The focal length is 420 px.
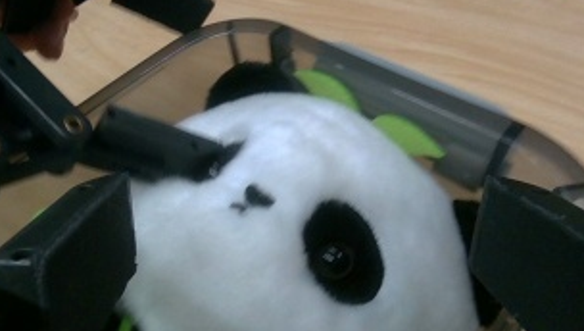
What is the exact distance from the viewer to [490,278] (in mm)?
88

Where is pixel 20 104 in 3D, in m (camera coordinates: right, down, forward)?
(-0.070, -0.016, 0.102)

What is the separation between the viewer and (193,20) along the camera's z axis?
0.198 metres

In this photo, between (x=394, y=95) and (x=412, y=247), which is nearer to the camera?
(x=412, y=247)

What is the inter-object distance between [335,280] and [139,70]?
11.4 centimetres

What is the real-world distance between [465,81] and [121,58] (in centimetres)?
30.5

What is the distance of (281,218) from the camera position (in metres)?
0.109

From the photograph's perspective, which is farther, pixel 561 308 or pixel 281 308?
pixel 281 308

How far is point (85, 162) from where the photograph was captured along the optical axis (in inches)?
4.60

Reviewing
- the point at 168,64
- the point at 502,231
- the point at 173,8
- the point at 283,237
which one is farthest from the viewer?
the point at 173,8

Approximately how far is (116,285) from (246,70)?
116 millimetres

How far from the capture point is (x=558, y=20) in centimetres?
35.0

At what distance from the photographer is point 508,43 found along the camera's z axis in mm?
340

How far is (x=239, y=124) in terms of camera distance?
0.137m

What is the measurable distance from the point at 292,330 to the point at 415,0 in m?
0.364

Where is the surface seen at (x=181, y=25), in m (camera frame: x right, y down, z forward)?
(-0.053, -0.067, 0.199)

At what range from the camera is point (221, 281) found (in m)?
0.101

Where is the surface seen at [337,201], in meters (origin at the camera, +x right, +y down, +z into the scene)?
(0.012, 0.010, 0.116)

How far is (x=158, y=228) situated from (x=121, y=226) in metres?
0.027

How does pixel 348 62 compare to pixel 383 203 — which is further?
pixel 348 62

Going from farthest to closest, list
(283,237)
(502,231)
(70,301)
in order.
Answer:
(283,237) → (502,231) → (70,301)

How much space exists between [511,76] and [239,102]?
0.813ft

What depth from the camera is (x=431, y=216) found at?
129mm
